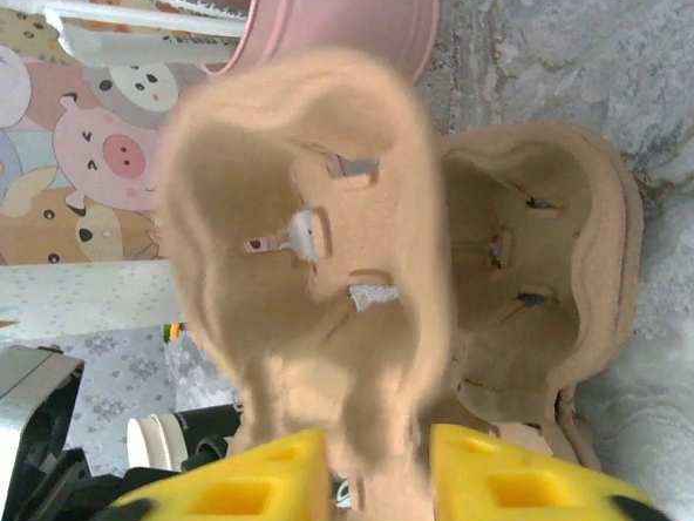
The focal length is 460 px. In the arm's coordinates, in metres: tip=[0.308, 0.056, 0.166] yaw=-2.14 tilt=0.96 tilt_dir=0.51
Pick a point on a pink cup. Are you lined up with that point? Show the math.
Pink cup: at (387, 25)
Spot straight below the gripper: (669, 345)
Offset right in the image: about -0.123 m
Offset up in the image: about 0.167 m
Image right, in the arm's axes = (cos(yaw), sin(yaw)) = (cos(-2.14), sin(-2.14)) = (-0.539, -0.842)
Image up, in the arm's axes = (-sin(yaw), cos(yaw)) = (0.842, -0.539)
Move = offset right * image right + offset up * image up = -0.123 * (-0.539, -0.842) + 0.167 * (0.842, -0.539) = (0.207, 0.014) m
Target = tip + move = (0.308, 0.056) + (0.207, 0.014) = (0.515, 0.070) m
Distance to move = sqrt(0.207^2 + 0.014^2) = 0.207 m
Lined up (within 0.02 m)? 0.207 >= 0.02, so no
